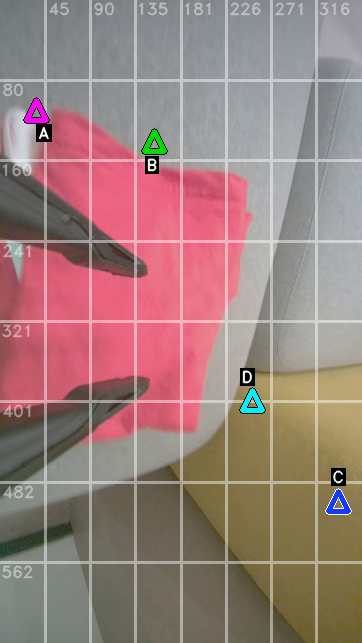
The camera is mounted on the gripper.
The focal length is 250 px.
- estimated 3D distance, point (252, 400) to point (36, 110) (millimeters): 454
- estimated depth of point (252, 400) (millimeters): 442
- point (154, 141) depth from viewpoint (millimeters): 182
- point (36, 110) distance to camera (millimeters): 135
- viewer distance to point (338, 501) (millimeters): 324
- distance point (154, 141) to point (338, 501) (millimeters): 450
